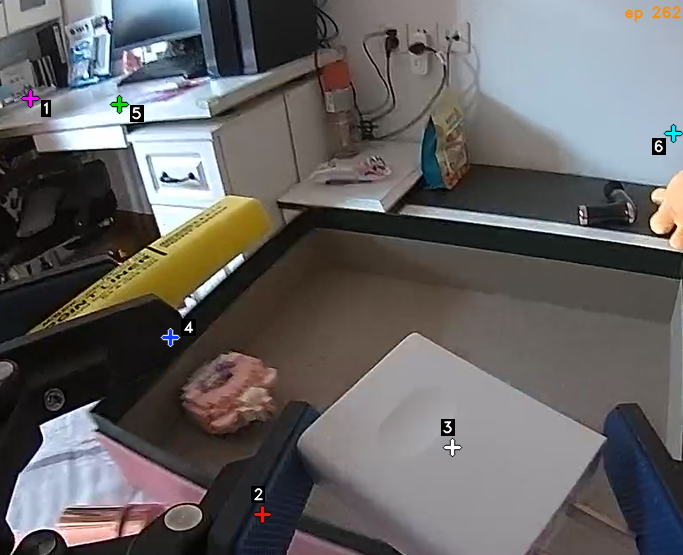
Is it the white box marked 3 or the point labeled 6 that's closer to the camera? The white box marked 3.
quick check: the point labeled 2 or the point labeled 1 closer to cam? The point labeled 2.
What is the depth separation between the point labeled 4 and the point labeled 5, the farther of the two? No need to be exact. About 1158 millimeters.
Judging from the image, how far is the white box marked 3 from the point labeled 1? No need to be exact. About 2322 millimeters.
